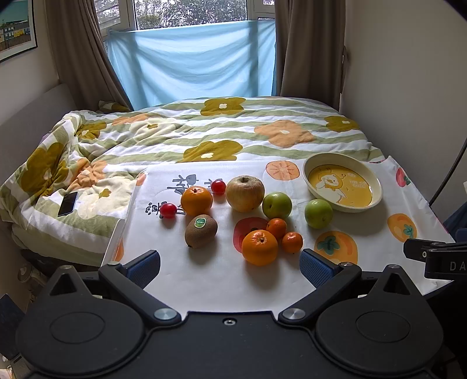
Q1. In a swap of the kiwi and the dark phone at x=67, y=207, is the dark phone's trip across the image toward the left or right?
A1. right

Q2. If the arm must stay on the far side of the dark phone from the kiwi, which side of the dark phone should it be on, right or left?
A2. left

